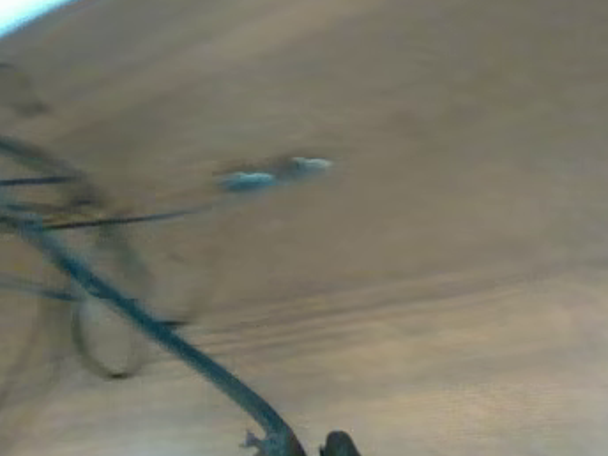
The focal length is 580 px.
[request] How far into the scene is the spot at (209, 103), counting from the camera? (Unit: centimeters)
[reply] 56.5 cm.
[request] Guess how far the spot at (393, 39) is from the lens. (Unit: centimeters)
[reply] 49.7 cm.
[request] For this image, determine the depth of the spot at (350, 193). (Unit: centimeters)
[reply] 49.8 cm.
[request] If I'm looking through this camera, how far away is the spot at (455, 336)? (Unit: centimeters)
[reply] 45.0 cm.
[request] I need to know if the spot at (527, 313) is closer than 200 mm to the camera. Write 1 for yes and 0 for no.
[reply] 0
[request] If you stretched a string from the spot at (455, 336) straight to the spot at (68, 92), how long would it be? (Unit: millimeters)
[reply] 485 mm.
